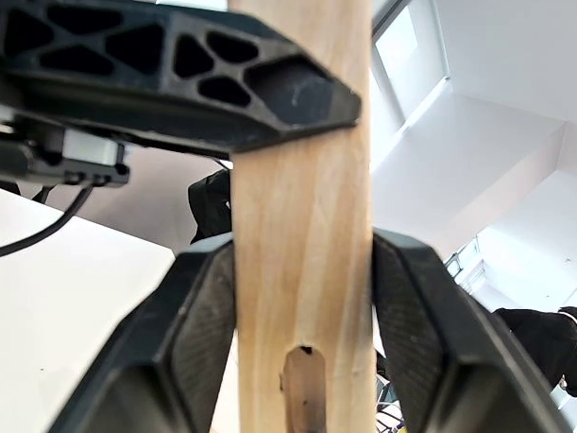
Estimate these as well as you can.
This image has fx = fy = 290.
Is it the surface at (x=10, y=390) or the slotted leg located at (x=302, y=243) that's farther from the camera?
The surface at (x=10, y=390) is deeper.
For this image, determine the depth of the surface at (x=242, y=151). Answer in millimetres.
I'd say 81 mm.
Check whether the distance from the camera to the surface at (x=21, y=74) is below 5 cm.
No.
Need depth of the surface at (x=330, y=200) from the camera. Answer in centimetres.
8.0 cm from the camera.
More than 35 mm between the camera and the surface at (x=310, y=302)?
Yes.
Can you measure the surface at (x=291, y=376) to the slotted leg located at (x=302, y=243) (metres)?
Roughly 0.041 m.
